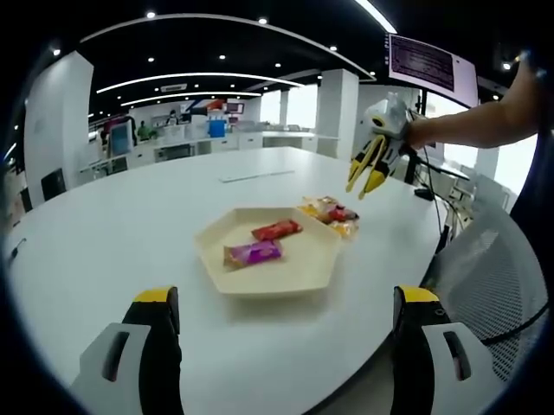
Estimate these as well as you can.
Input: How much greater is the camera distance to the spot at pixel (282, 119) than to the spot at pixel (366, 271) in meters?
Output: 5.41 metres
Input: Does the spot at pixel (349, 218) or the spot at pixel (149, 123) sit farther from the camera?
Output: the spot at pixel (149, 123)
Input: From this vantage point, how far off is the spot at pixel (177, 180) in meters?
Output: 0.59 metres
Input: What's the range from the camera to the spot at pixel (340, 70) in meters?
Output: 3.21 metres
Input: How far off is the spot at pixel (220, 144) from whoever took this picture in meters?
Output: 2.26 metres
